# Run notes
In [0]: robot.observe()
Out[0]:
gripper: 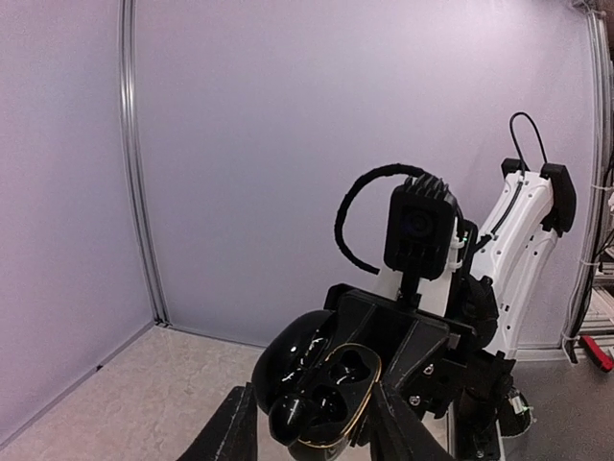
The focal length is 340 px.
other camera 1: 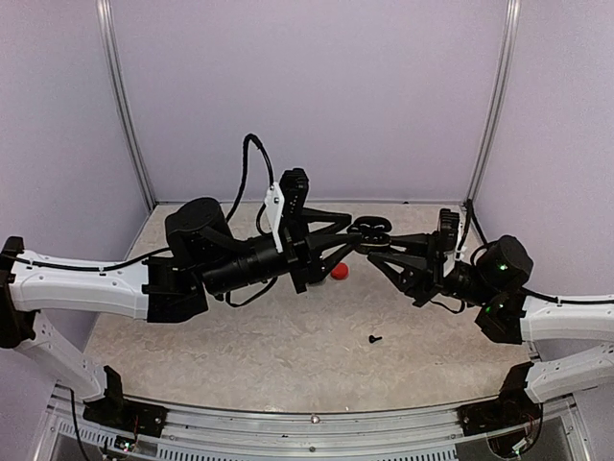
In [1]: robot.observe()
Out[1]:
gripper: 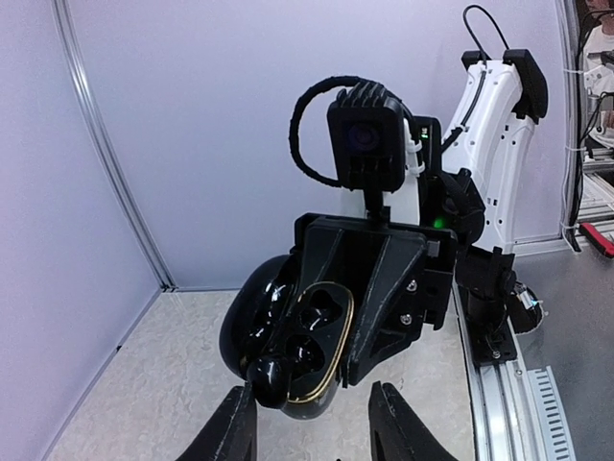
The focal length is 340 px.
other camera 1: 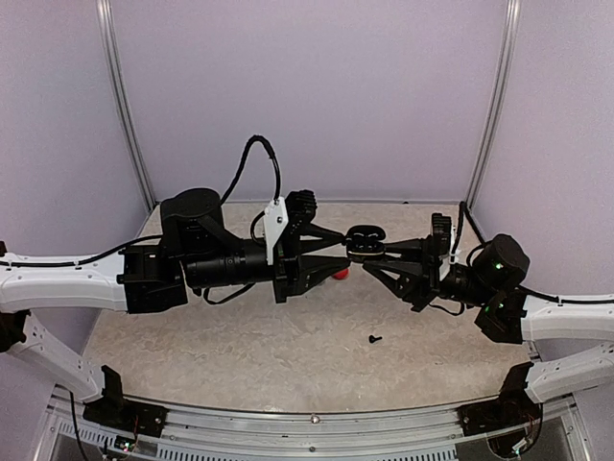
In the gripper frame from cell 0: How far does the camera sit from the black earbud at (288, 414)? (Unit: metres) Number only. 0.097
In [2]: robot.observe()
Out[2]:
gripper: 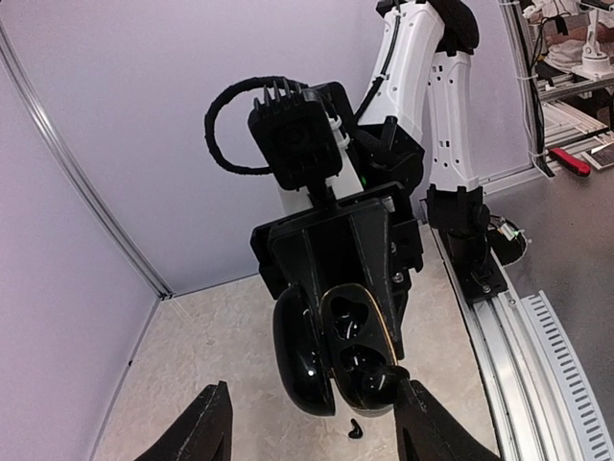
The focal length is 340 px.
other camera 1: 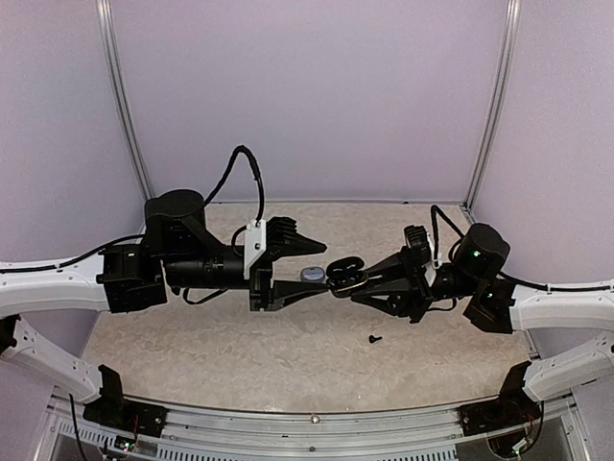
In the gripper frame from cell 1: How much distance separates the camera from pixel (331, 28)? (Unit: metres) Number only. 0.521
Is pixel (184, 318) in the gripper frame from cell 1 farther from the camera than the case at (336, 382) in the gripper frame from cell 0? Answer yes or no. Yes
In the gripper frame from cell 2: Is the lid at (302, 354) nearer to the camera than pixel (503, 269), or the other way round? lid at (302, 354)
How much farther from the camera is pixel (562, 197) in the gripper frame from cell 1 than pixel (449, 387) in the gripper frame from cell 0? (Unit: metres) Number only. 0.393
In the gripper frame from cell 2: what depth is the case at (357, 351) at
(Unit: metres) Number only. 0.120
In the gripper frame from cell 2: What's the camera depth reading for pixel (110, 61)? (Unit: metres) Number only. 0.570
